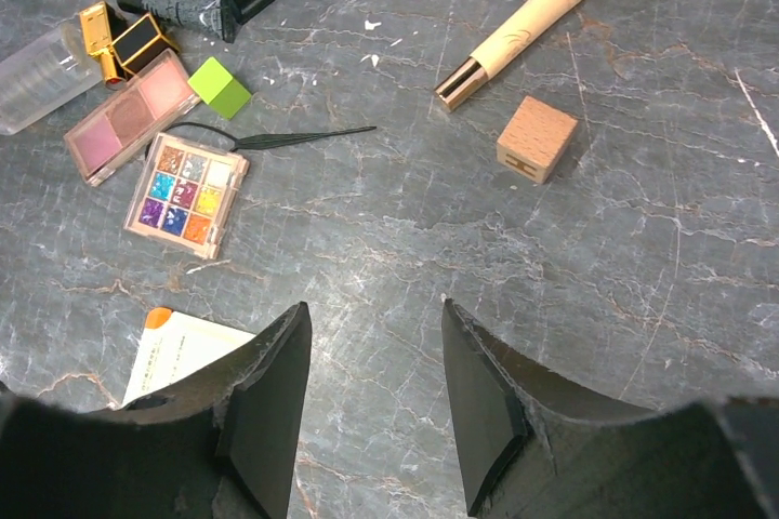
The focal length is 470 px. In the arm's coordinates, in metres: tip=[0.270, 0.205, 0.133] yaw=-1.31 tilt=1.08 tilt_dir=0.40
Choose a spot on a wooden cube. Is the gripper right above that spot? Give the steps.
Wooden cube: pixel (533, 140)
Where the gripper would land: (430, 326)
Error right in the image ≈ 0.059 m
Error up in the image ≈ 0.093 m
Image right, in the arm's axes = (cos(yaw), sin(yaw)) = (cos(-1.31), sin(-1.31)) = (0.258, -0.966)
Image up, in the arm's axes = (-sin(yaw), cos(yaw)) = (0.966, 0.258)
Move = error right * image right + error up * image up = 0.059 * (0.258, -0.966) + 0.093 * (0.966, 0.258) = (0.105, -0.033) m
Goal = tip + move = (0.270, 0.205) + (0.105, -0.033) = (0.375, 0.172) m
Distance to move = sqrt(0.105^2 + (-0.033)^2) = 0.110 m
Lined up (within 0.02 m)? 0.110 >= 0.02, so no
